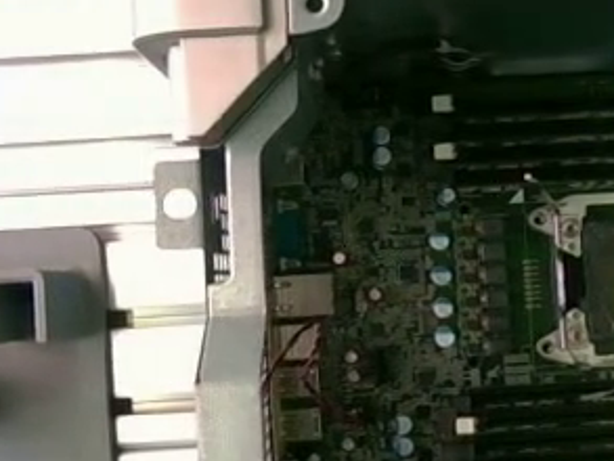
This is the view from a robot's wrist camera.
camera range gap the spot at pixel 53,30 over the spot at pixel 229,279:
0.171 m
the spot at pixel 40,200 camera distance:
0.397 m
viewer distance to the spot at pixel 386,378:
0.354 m
